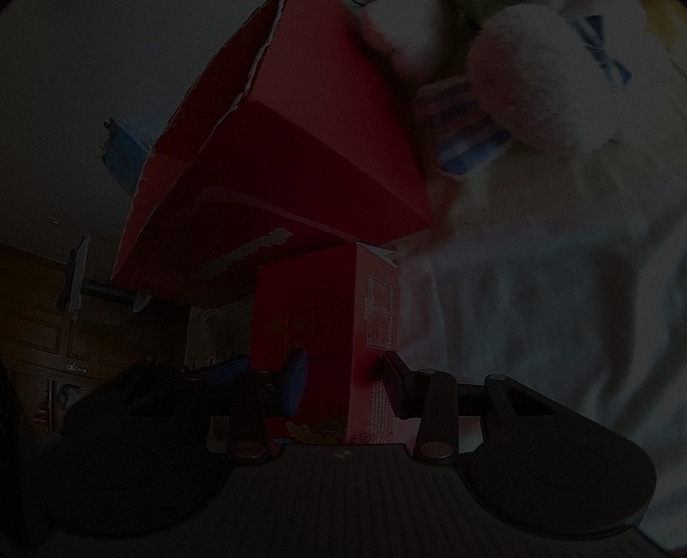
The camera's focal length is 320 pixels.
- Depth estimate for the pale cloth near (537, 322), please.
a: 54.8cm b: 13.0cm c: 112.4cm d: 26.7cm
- b
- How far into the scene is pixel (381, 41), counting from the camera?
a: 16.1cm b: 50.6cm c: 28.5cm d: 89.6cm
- a
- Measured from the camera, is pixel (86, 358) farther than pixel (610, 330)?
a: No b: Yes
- b
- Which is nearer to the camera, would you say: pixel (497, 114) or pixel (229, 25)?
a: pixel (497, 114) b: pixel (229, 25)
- a
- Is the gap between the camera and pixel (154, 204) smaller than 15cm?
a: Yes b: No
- b
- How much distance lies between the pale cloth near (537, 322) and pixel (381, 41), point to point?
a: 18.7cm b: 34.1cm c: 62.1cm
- a
